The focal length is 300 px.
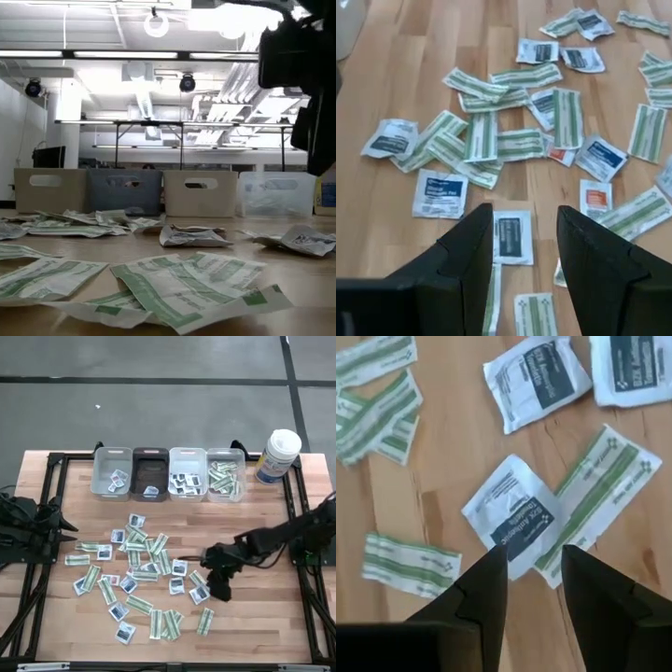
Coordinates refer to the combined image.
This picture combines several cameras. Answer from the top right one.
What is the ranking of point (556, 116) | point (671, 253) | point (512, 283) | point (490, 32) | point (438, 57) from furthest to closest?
point (490, 32) > point (438, 57) > point (556, 116) > point (671, 253) > point (512, 283)

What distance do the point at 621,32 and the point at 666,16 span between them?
9.7 cm

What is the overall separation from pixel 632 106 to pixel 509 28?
0.208 m

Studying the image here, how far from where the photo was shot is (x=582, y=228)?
0.085 m

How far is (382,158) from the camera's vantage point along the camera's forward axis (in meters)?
0.315

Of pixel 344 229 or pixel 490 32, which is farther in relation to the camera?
pixel 490 32

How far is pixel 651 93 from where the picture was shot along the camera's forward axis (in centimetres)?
38.9

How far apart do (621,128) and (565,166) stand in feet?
0.305

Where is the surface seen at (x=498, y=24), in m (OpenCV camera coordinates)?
(-0.009, -0.211, 0.445)

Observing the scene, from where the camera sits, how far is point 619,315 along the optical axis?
6.4 centimetres

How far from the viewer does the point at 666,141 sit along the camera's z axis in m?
0.350

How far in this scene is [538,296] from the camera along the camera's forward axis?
254 mm

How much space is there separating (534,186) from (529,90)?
134 mm

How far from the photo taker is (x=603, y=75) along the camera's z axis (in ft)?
1.314

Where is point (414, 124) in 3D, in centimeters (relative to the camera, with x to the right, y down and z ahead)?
(-9.9, -4.8, 33.6)

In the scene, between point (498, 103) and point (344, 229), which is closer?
point (344, 229)

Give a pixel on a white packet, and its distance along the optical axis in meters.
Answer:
(510,236), 0.279 meters

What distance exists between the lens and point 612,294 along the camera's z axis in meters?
0.067
